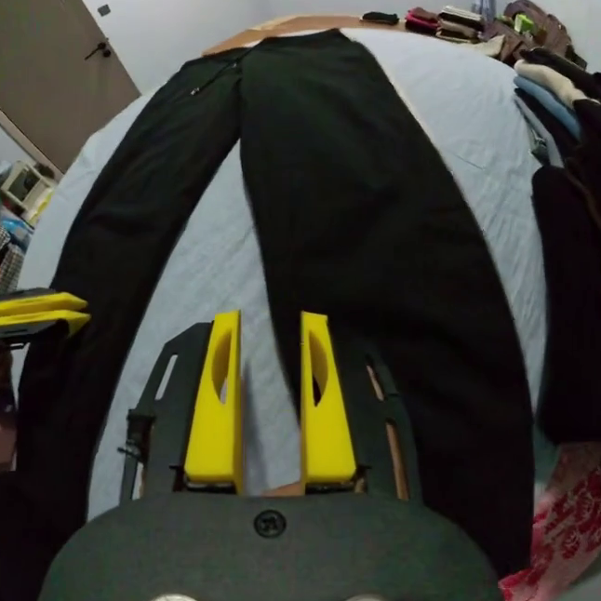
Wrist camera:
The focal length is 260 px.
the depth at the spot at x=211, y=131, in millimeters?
Estimated at 355mm.
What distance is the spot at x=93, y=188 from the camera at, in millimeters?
Roughly 360mm.
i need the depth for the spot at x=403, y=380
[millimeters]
It's about 183mm away.
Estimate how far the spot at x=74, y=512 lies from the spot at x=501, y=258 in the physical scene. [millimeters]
About 531mm apart.
